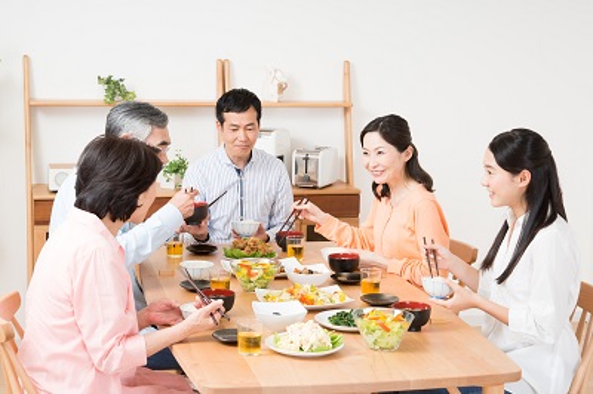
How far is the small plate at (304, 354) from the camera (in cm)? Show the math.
Edges: (264, 343), (343, 348)
Real size: about 21.7 cm
Size in pixels = sqrt((343 - 264)^2 + (348 - 343)^2) = 79 px
Focal length: about 1150 px
Distance = focal length * real size / size in pixels = 1150 * 21.7 / 79 = 315.9 cm
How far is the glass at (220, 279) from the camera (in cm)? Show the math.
Edges: (220, 267), (220, 288)
Real size: about 6.9 cm
Size in pixels = 288 - 267 = 21 px
Distance = focal length * real size / size in pixels = 1150 * 6.9 / 21 = 377.9 cm
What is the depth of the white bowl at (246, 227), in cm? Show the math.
Edges: (231, 228), (258, 228)
Real size: about 11.4 cm
Size in pixels = 258 - 231 = 27 px
Distance = focal length * real size / size in pixels = 1150 * 11.4 / 27 = 485.6 cm
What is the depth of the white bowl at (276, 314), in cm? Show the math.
Edges: (253, 312), (307, 312)
Real size: about 16.2 cm
Size in pixels = 307 - 253 = 54 px
Distance = focal length * real size / size in pixels = 1150 * 16.2 / 54 = 345.0 cm
